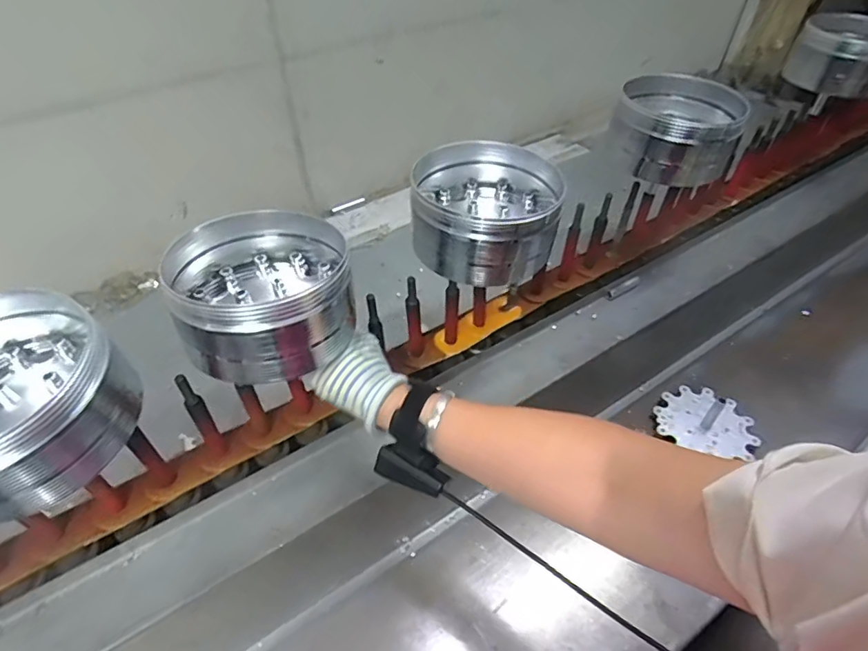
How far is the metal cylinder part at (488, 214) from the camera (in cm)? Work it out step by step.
Edge pixels: (410, 203), (563, 203)
Actual size ≈ 17.3 cm
Size in the image = 563 - 410 = 153 px
Focal length ≈ 520 px
Depth = focal length · actual size / size in the image = 520 · 17.3 / 153 = 58.8 cm
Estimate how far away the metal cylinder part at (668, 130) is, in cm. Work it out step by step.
Edge pixels: (607, 129), (745, 128)
Actual size ≈ 19.0 cm
Size in the image = √((745 - 607)² + (129 - 128)²) = 138 px
Depth = focal length · actual size / size in the image = 520 · 19.0 / 138 = 71.6 cm
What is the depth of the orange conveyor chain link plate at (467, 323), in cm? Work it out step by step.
Edge pixels: (440, 351), (518, 305)
Actual size ≈ 12.5 cm
Size in the image = √((518 - 440)² + (351 - 305)²) = 91 px
Depth = focal length · actual size / size in the image = 520 · 12.5 / 91 = 71.4 cm
